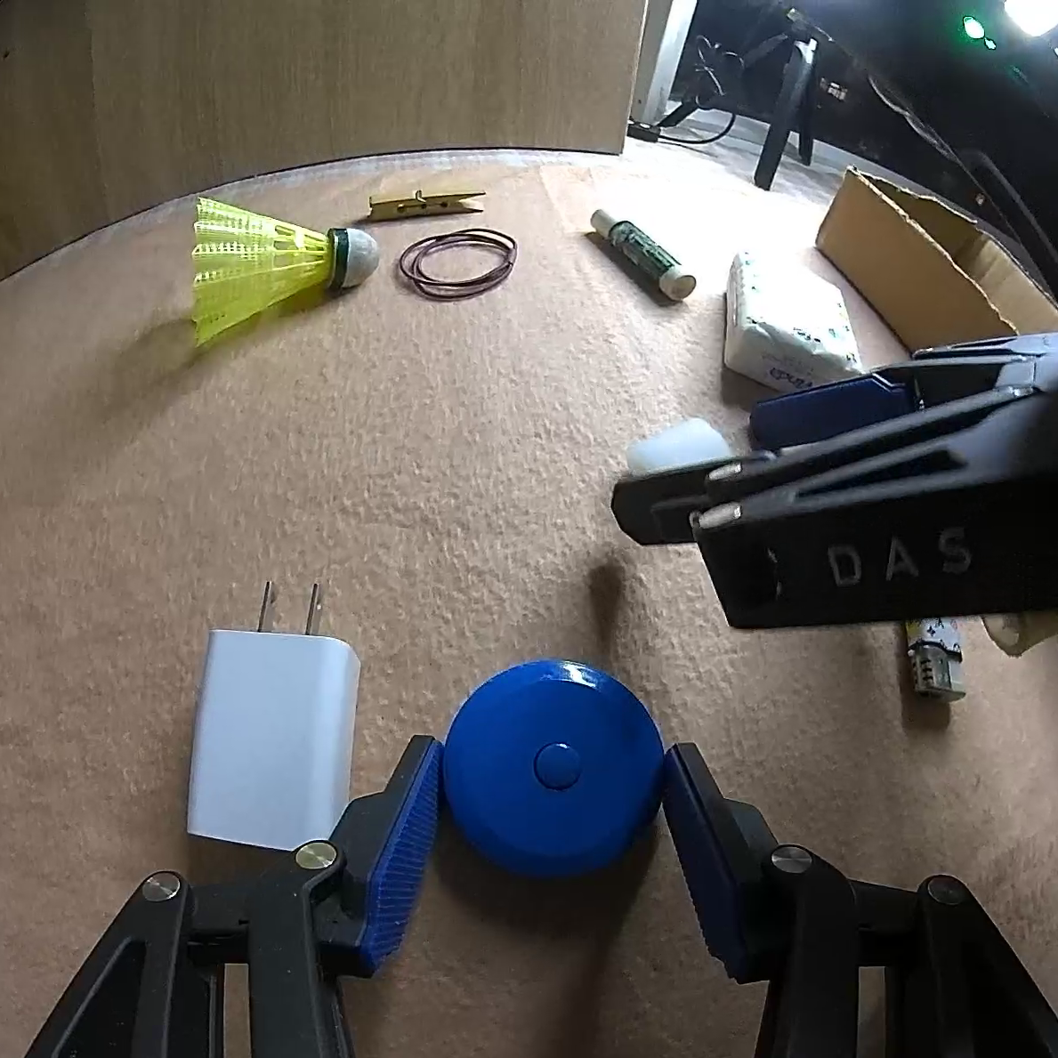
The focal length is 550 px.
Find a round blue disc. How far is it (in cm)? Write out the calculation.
Location: (553, 756)
Edges: (443, 767), (660, 767)
Apparent span = 660 - 443 = 217 px
Actual span ≈ 4.7 cm
Depth = focal length × actual span / apparent span = 550 × 4.7 / 217 = 11.9 cm
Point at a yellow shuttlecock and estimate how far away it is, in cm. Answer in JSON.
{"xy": [251, 259], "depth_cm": 14.4}
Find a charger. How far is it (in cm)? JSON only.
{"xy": [271, 761], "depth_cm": 9.7}
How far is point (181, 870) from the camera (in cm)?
10.2
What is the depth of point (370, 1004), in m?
0.10
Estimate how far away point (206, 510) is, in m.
0.14
